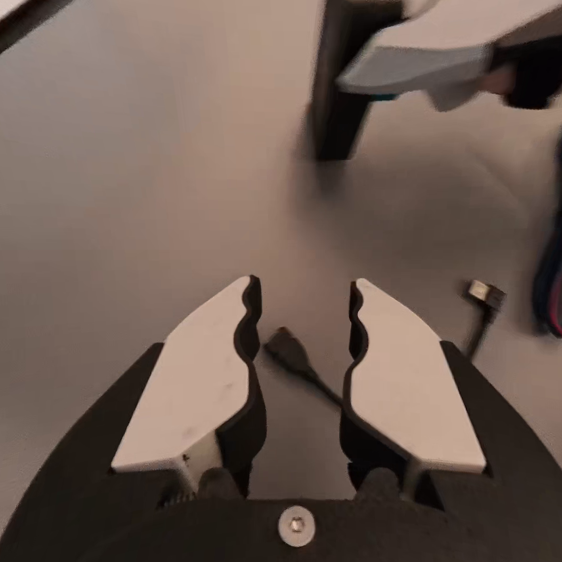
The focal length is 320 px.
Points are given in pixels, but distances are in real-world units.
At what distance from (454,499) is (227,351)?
0.203 ft

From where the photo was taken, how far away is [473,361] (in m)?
0.221

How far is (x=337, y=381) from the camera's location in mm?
209

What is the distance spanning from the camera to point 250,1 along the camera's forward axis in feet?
0.787

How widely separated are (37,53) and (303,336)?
23.8 cm

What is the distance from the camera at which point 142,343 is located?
20.0cm

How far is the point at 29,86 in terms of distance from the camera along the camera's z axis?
0.215m

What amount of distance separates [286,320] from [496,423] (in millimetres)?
154

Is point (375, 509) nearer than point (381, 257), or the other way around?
point (375, 509)

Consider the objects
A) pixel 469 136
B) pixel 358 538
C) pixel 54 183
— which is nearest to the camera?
pixel 358 538

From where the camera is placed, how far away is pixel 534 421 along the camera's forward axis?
220 millimetres

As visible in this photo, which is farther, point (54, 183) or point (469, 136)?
point (469, 136)

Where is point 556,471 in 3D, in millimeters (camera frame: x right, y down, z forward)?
(53, 36, 54)

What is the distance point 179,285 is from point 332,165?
0.133m

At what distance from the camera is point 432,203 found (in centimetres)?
23.5

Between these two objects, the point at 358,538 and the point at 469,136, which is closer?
the point at 358,538

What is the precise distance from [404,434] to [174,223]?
188 millimetres

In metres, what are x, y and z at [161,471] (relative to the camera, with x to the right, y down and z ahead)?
(-0.023, 0.037, 0.061)

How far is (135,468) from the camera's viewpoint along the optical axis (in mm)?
62

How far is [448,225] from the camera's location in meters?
0.234

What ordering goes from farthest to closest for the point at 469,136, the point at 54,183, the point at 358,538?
the point at 469,136, the point at 54,183, the point at 358,538

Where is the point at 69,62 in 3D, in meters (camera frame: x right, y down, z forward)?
(-0.128, -0.133, 0.220)

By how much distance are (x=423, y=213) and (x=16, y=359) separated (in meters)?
0.276
